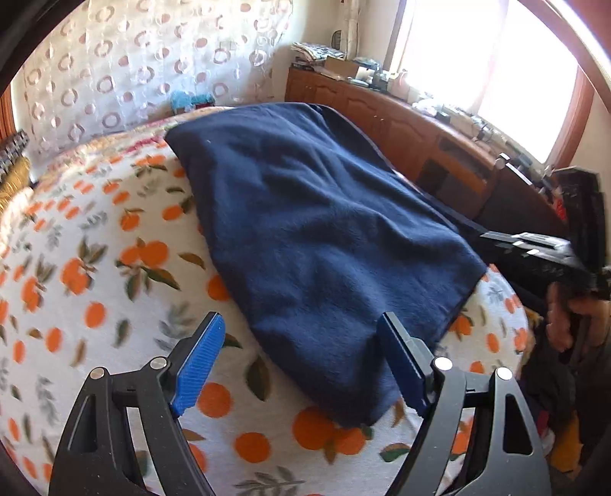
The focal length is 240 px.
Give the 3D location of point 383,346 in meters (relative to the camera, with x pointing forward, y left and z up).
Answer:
(0.100, -0.039, -0.042)

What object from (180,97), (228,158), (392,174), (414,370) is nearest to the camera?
(414,370)

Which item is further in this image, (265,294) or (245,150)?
(245,150)

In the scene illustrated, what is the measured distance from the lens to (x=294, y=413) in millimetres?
107

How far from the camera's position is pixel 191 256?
0.522 ft

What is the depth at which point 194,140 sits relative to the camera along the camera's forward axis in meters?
0.181

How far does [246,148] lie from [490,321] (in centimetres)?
27.2

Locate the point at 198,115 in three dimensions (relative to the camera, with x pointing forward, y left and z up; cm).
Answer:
(100.5, 53.3, 75.0)

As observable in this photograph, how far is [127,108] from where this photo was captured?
1178 mm

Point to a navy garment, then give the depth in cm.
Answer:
(325, 237), 14.4 cm

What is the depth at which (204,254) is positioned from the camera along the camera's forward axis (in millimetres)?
162

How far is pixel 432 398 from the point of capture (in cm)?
5.6

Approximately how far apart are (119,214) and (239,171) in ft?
0.418

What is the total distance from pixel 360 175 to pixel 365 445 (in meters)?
0.205

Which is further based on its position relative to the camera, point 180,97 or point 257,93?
point 257,93

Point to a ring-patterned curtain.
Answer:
[114, 76]

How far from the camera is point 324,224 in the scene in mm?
147

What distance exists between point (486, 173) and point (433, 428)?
1255 mm

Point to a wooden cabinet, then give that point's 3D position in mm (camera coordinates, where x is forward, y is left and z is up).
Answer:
(400, 126), at (1117, -583, 753)

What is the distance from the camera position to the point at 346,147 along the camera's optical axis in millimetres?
251
